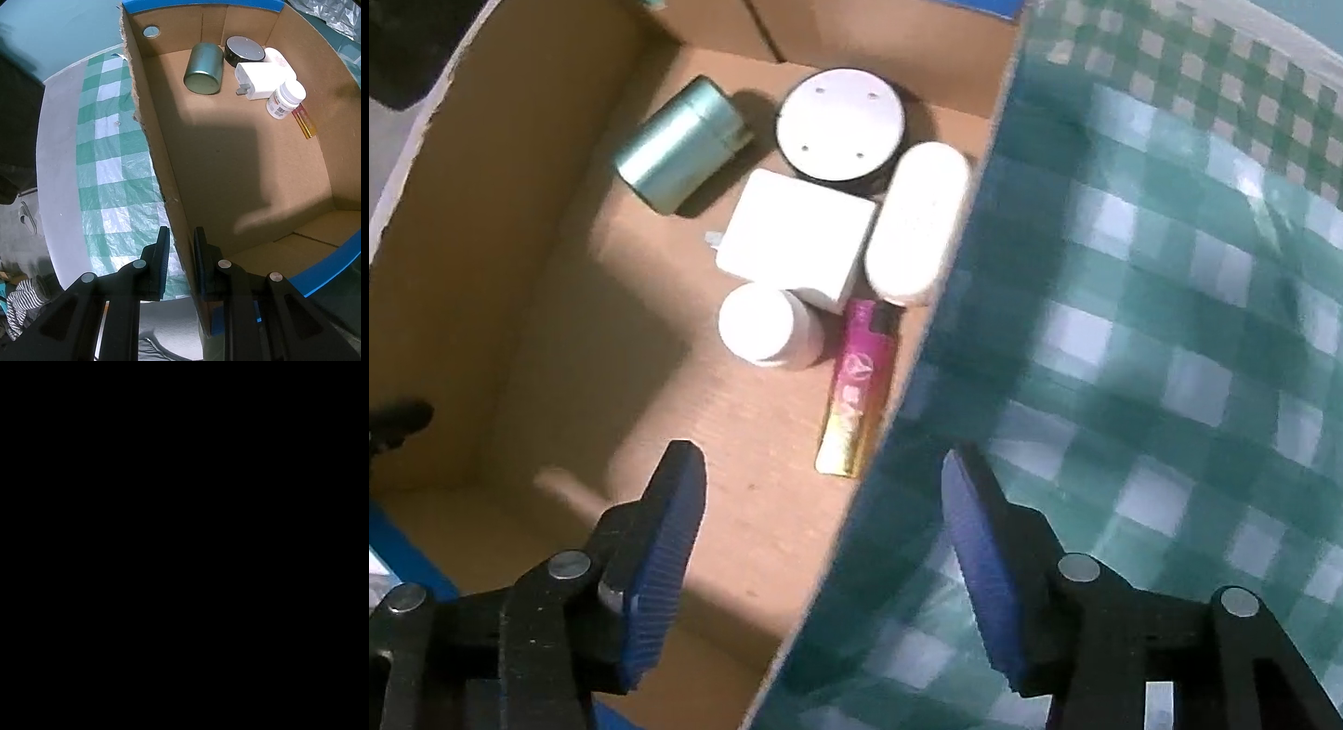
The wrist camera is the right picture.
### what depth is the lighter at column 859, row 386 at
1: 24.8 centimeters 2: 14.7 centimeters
1: 24.8 centimeters

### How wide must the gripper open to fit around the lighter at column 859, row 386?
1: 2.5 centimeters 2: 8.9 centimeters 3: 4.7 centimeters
1: 2.5 centimeters

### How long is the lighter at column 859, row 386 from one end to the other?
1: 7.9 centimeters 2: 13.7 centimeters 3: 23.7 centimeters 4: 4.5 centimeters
1: 7.9 centimeters

